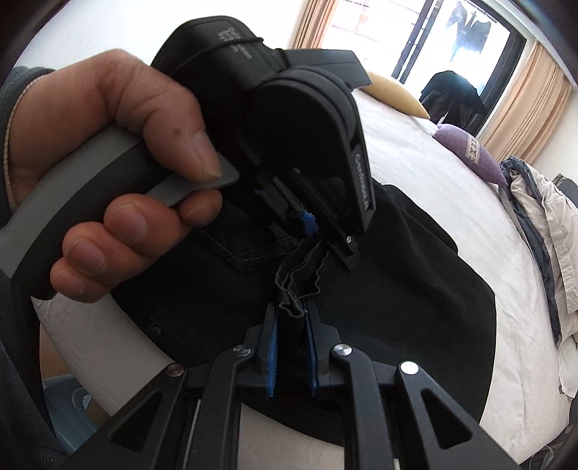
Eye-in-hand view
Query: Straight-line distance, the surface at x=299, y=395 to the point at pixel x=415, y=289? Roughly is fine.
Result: 128 mm.
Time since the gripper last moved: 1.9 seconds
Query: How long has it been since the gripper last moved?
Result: It has been 1.9 seconds since the gripper last moved.
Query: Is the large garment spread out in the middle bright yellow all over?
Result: No, it is black.
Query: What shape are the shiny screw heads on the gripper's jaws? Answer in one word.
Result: Round
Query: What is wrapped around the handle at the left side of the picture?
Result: It is a person's hand.
